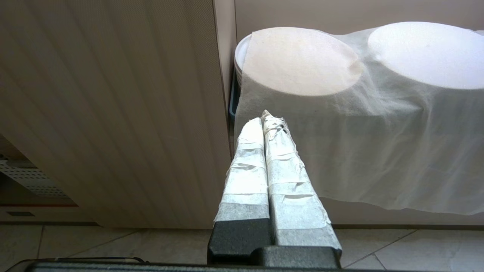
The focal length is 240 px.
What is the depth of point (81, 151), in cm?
46.3
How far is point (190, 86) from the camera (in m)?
0.347
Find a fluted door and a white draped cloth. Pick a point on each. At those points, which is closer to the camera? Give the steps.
Fluted door: pixel (113, 113), depth ≈ 39.1 cm
White draped cloth: pixel (378, 151), depth ≈ 44.7 cm
Compare the depths: 39.1 < 44.7
Answer: fluted door
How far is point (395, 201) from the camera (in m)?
0.559
